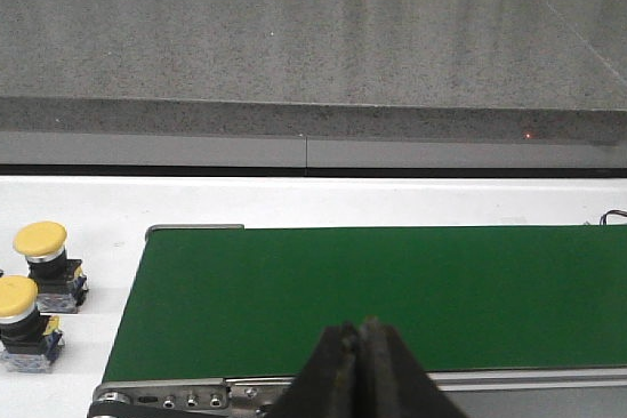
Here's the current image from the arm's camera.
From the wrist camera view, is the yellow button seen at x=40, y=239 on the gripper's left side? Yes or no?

yes

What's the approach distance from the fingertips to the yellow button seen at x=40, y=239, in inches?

Looks like 12.5 in.

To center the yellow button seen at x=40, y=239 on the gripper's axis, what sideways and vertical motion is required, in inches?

Move 9.5 in to the left and 3.3 in down.

